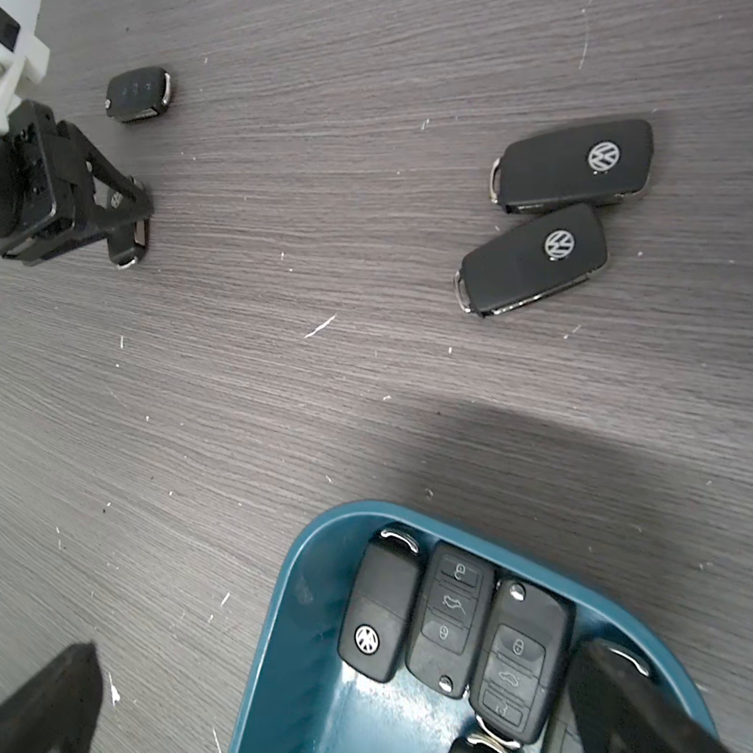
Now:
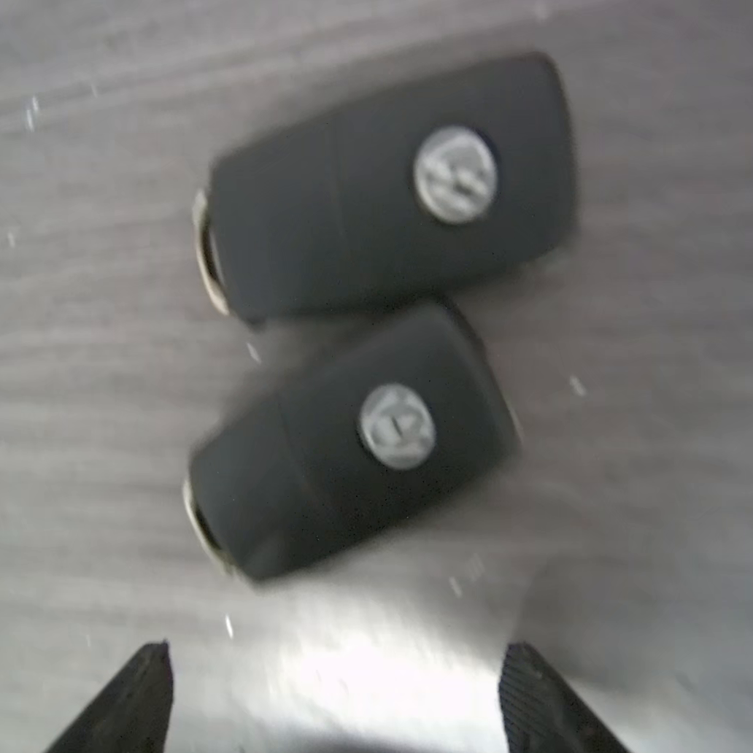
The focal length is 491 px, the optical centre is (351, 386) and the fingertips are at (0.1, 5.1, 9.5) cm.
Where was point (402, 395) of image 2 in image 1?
[565, 234]
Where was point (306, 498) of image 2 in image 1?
[513, 270]
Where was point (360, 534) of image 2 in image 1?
[533, 285]
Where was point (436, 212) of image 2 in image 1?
[593, 167]
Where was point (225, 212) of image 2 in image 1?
[510, 162]
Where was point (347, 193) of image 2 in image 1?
[560, 159]
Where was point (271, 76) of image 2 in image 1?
[535, 121]
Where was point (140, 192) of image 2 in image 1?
[465, 159]
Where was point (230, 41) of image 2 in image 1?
[521, 106]
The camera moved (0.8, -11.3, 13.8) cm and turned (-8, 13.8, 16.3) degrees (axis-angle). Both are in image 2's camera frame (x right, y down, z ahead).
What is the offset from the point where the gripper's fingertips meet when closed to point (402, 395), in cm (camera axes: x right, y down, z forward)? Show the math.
Match in image 1: (565, 234)
Lens distortion: small, but non-square pixels can throw off triangulation
Depth by eye ~ 8.4 cm
Right of the camera = (x - centre x) * depth / focal length = (402 - 351) * 8.4 / 491 = 0.9 cm
Down from the camera = (y - centre y) * depth / focal length = (395 - 386) * 8.4 / 491 = 0.2 cm
From the fingertips = (right, down, depth) - fingertips = (0.9, 0.2, 8.4) - (0.1, 5.1, 9.5) = (0.8, -4.9, -1.1) cm
Is that point where the fingertips would close? no
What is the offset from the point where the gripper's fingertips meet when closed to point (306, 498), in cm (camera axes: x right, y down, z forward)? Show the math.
Match in image 1: (513, 270)
Lens distortion: small, but non-square pixels can throw off triangulation
Depth by eye ~ 9.1 cm
Right of the camera ~ -0.8 cm
Down from the camera ~ 1.9 cm
From the fingertips = (right, down, depth) - fingertips = (-0.8, 1.9, 9.1) - (0.1, 5.1, 9.5) = (-0.9, -3.2, -0.4) cm
Is that point where the fingertips would close? no
